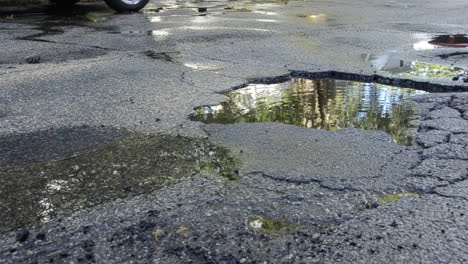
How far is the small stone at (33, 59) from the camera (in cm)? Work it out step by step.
Endpoints: (24, 59), (41, 59)
Real span ≈ 17.4 cm
Apparent span = 41 - 24 = 17 px
Focal length ≈ 510 px
Depth = focal length * real span / apparent span = 510 * 17.4 / 17 = 522.0 cm
